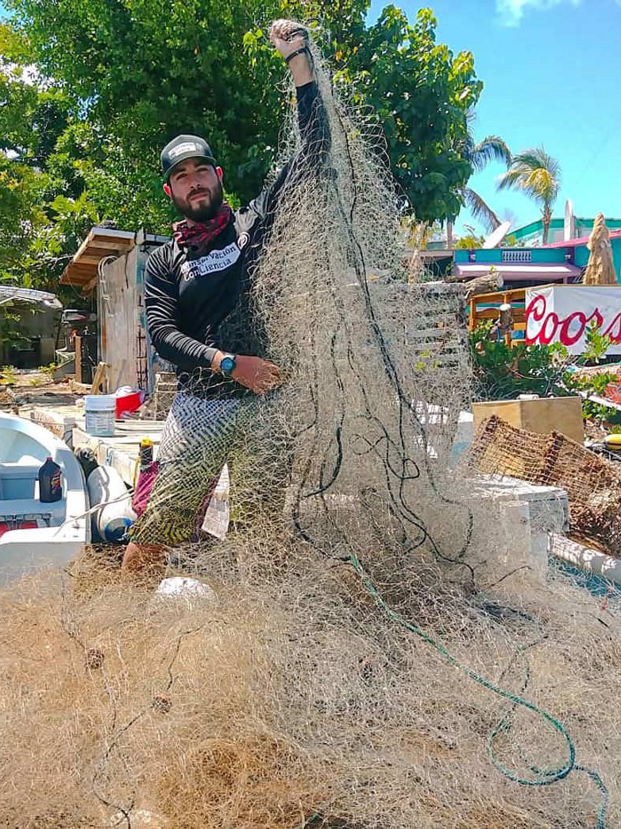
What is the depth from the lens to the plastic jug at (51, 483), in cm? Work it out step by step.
Edges: (48, 457), (50, 503)
Physical size across the view ≈ 32.9 cm
Size in pixels = √((50 − 48)² + (503 − 457)²) = 46 px
Focal length ≈ 780 px
Distance from the camera = focal length × physical size / size in pixels = 780 × 32.9 / 46 = 557.9 cm
